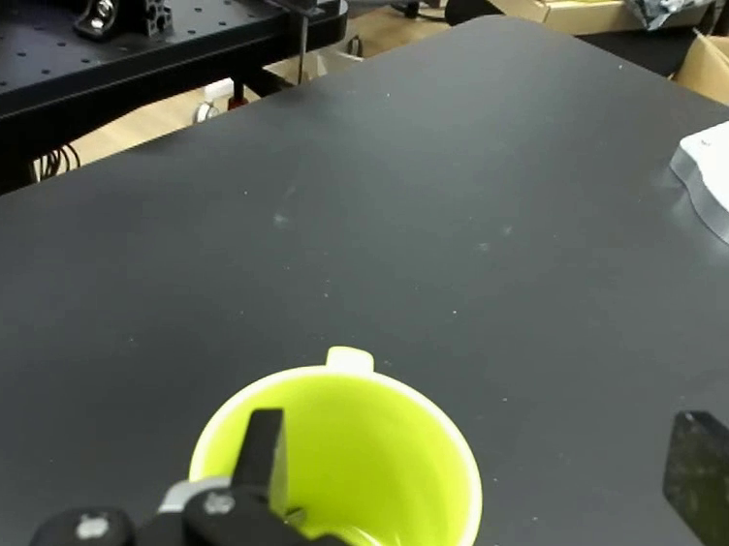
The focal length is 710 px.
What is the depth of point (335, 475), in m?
0.269
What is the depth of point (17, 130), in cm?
46.7
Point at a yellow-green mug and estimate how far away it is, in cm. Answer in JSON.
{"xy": [385, 485], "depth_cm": 26.3}
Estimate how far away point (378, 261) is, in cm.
42.7
